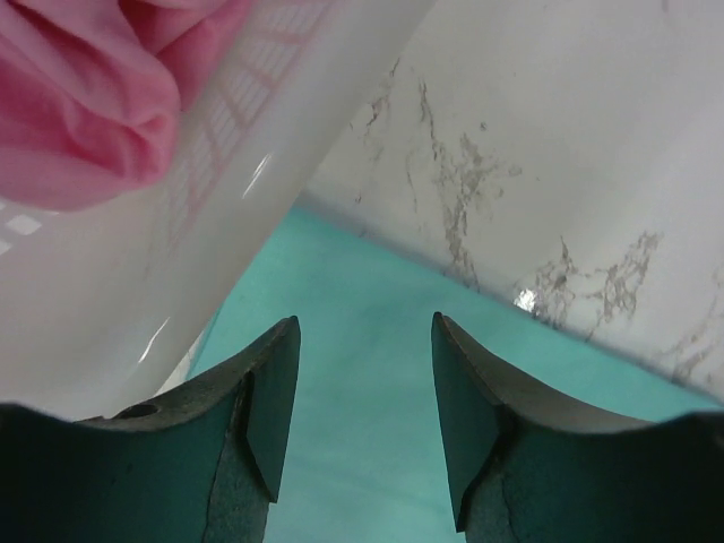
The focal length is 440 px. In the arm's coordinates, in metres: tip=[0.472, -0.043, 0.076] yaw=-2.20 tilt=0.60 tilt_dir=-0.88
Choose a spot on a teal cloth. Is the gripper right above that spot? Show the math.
Teal cloth: pixel (365, 480)
Going straight down, the gripper lands at: (343, 276)
Gap right in the image ≈ 0.011 m
Gap up in the image ≈ -0.124 m
Image right, in the arm's axes = (cos(yaw), sin(yaw)) = (cos(-2.20), sin(-2.20)) = (-0.589, -0.808)
Image up, in the arm's axes = (-sin(yaw), cos(yaw)) = (0.808, -0.589)
Move = gap right · image right + gap up · image up = 0.011 · (-0.589, -0.808) + (-0.124) · (0.808, -0.589) = (-0.107, 0.064) m
Target = tip + move = (0.472, -0.043) + (-0.107, 0.064) = (0.365, 0.021) m
Distance to move = √((-0.107)² + 0.064²) = 0.125 m
Lined up (within 0.02 m)? 0.125 ≥ 0.02, so no
